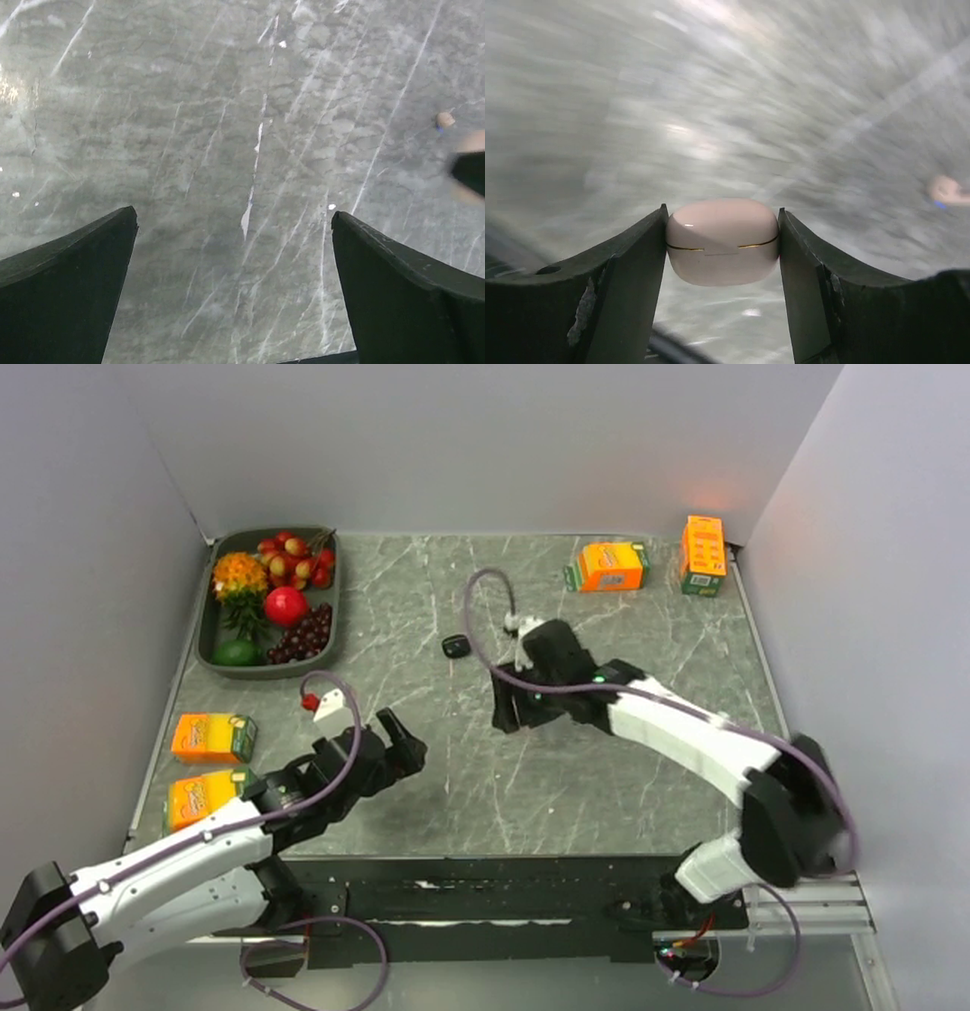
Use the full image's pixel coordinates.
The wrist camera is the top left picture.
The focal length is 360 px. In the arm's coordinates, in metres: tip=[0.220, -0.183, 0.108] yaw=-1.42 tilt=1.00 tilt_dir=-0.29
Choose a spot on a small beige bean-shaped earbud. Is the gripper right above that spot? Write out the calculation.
Small beige bean-shaped earbud: pixel (445, 119)
Going straight down, the gripper lands at: (156, 199)
Error right in the picture ≈ 0.309 m
Error up in the picture ≈ 0.075 m
Picture right, in the arm's axes = (cos(yaw), sin(yaw)) = (cos(-1.42), sin(-1.42)) = (0.150, -0.989)
Picture up, in the arm's axes = (-sin(yaw), cos(yaw)) = (0.989, 0.150)
Move = error right × picture right + error up × picture up = 0.309 × (0.150, -0.989) + 0.075 × (0.989, 0.150) = (0.121, -0.294) m
Goal = tip + move = (0.220, -0.183) + (0.121, -0.294) = (0.341, -0.477) m
Length of the move = √(0.121² + (-0.294)²) = 0.318 m
Lined up (within 0.02 m)? 0.318 ≥ 0.02, so no
